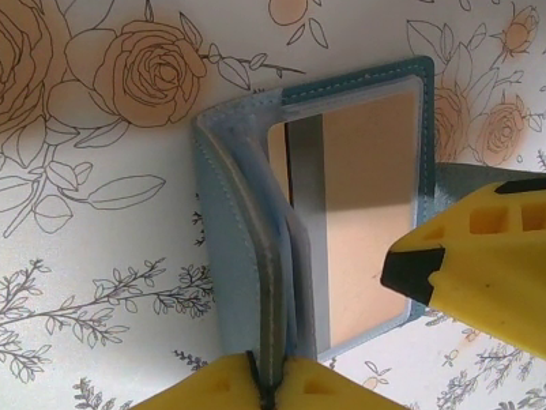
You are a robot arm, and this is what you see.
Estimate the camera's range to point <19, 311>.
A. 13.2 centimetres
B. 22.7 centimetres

A

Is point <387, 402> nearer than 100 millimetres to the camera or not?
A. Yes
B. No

A

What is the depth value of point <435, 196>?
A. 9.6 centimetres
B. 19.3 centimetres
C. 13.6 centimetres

B

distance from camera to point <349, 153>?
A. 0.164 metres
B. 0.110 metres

A

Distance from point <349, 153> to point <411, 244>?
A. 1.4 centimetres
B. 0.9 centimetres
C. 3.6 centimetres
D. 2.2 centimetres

C

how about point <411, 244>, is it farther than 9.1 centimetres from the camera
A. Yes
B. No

A

